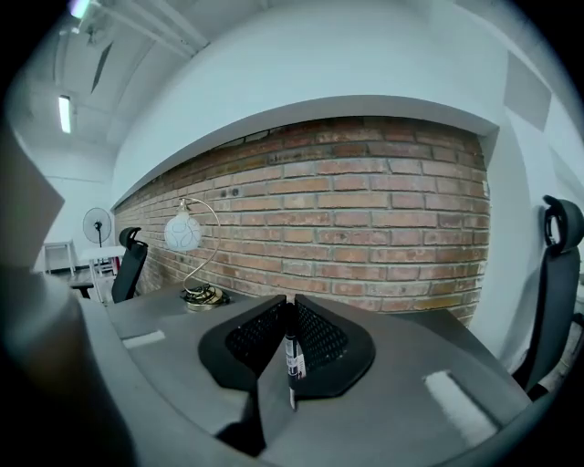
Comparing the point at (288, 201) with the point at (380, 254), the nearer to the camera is the point at (380, 254).
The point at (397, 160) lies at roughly 36 cm from the camera.
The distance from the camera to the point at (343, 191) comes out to 42 cm.
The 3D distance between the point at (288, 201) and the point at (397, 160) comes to 40 cm.
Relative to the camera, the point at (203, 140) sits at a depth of 47 cm.
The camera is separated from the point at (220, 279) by 60 cm.
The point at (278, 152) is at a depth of 49 cm.
